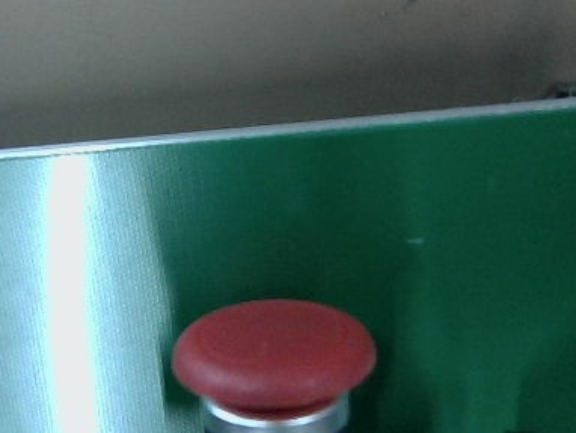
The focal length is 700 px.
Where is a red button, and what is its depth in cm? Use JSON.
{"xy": [270, 359], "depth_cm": 13.7}
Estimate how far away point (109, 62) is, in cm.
22.3
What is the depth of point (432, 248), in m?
0.150
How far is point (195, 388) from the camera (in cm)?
14.0
